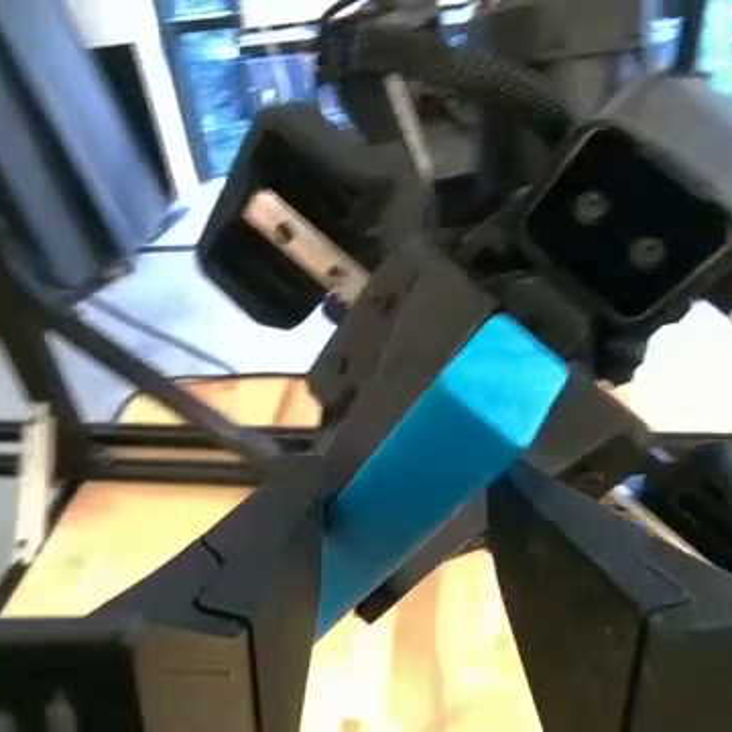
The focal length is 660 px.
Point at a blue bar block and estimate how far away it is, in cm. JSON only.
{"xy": [466, 430], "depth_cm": 9.0}
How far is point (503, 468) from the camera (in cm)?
9.1
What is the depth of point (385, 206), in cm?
19.8
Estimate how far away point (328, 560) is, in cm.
11.1
